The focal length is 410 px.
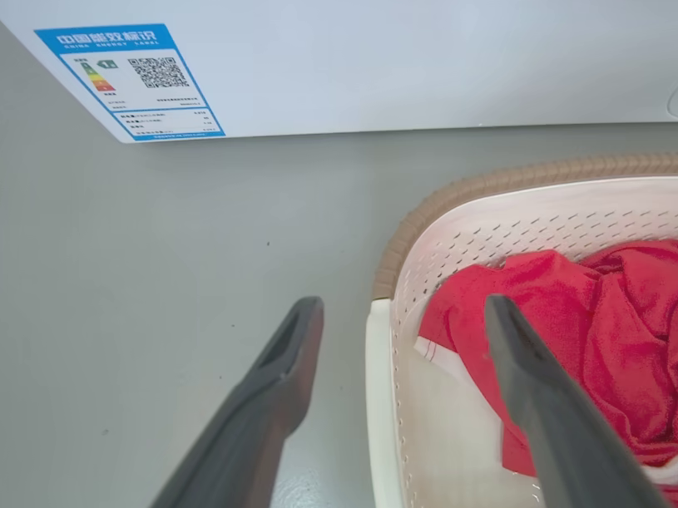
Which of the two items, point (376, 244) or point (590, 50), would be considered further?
point (376, 244)

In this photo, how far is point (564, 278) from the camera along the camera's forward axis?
0.882ft

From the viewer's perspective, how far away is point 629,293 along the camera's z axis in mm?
254

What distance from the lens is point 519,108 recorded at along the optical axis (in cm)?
30.3

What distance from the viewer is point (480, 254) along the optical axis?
0.902 ft

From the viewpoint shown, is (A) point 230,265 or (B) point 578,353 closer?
(B) point 578,353

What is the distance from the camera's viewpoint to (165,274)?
14.87 inches

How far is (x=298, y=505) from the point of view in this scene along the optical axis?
32.1 cm

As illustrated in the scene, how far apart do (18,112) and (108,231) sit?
15.6 centimetres

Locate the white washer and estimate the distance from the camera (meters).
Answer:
(421, 35), 0.229 meters

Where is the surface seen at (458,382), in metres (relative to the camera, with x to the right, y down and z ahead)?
(0.094, 0.102, 0.316)

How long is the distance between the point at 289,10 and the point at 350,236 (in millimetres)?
194

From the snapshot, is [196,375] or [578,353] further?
[196,375]

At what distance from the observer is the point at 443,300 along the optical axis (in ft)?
0.993

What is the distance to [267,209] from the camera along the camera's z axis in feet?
1.255

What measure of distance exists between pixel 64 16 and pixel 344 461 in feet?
1.091

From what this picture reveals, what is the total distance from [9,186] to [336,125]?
0.308 meters

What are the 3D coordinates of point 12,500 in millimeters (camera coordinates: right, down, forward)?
(-246, 188, 343)
